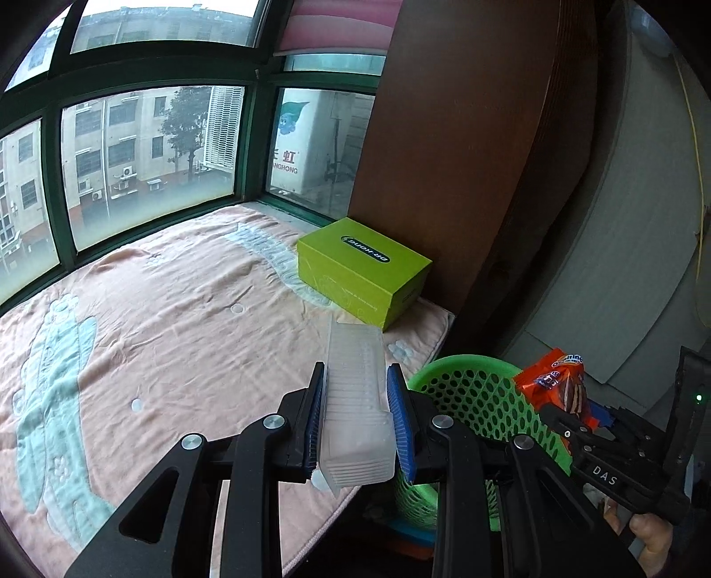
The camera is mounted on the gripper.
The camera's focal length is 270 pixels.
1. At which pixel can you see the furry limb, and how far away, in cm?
There isn't a furry limb in this view.
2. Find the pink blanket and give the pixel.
(169, 320)
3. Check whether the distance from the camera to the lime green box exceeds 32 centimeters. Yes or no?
Yes.
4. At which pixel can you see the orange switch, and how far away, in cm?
The camera can't see the orange switch from here.
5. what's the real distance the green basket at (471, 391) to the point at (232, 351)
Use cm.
38.6 centimeters.
